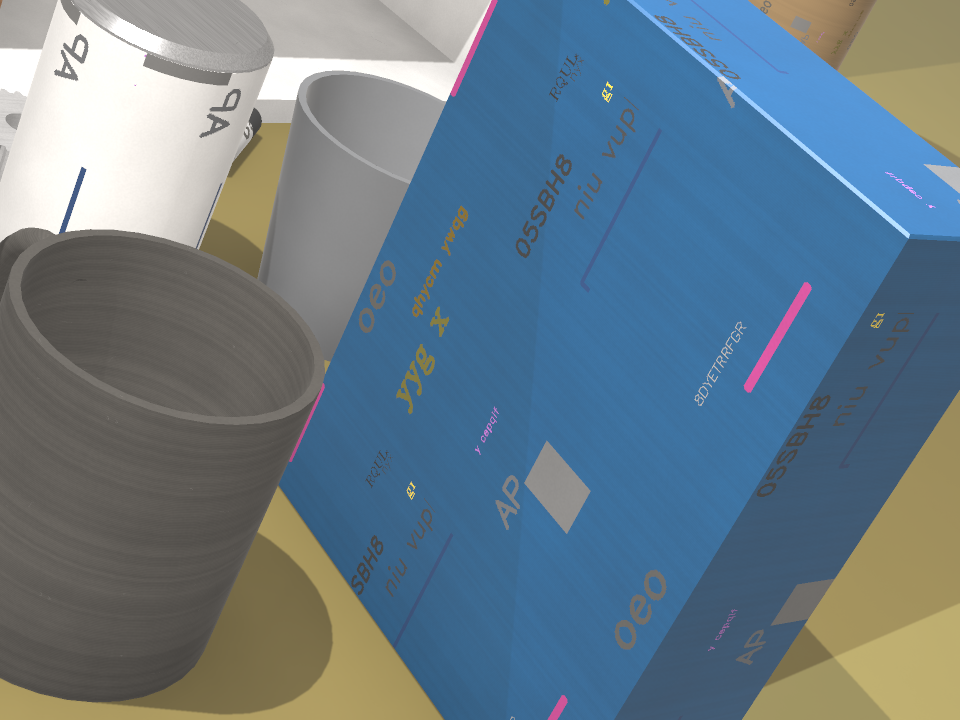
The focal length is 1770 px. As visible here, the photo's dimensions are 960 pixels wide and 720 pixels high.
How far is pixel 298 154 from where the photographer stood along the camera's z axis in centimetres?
64.1

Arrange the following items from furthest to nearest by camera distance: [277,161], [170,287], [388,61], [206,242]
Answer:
[388,61], [277,161], [206,242], [170,287]

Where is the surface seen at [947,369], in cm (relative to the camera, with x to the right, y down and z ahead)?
(11.9, 0.2, 45.3)

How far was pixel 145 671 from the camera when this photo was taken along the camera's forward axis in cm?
48.0

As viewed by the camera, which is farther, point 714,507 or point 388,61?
point 388,61

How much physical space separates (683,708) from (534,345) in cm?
10.9

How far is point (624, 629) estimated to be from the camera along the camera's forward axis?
0.472 meters

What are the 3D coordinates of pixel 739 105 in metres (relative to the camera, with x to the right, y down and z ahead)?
(0.064, -0.063, 0.439)

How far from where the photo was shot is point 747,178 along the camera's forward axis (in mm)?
438

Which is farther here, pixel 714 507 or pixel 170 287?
pixel 170 287

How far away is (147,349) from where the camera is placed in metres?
0.513

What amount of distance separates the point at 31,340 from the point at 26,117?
20.0 cm

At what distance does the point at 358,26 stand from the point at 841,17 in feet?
0.828

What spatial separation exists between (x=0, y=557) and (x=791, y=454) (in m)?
0.202

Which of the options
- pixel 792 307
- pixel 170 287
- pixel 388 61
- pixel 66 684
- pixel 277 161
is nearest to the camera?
pixel 792 307

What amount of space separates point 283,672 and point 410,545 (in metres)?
0.055

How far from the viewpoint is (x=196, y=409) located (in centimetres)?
51.9

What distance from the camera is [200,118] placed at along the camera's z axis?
593mm

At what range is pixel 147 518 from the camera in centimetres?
44.5

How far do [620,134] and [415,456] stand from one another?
0.125 meters

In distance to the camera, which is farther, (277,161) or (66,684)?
(277,161)

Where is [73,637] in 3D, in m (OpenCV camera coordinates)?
(-0.106, 0.072, 0.463)

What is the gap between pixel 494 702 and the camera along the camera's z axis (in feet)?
1.679
